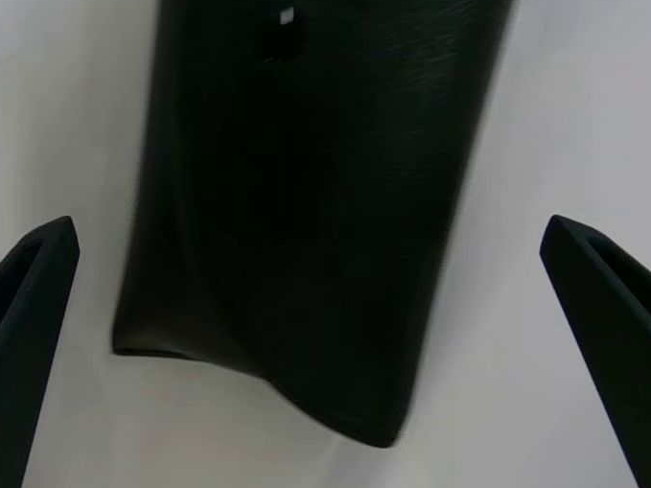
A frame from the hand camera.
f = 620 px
Input: Would you say the case seen at (312, 177) is behind the point at (596, 204), depth-wise, from the camera's view?
1: No
2: Yes
Output: 1
Input: Report the depth difference of the point at (496, 282) with respect to the point at (9, 36).
1: 0.033 m
2: 0.060 m
Output: 2
Input: distance from camera to the point at (312, 219)?
1: 0.122 m
2: 0.081 m
Output: 1
Input: Between the point at (496, 282) and the case seen at (312, 177), what's the distance?
1: 0.157 m
2: 0.089 m
Output: 2
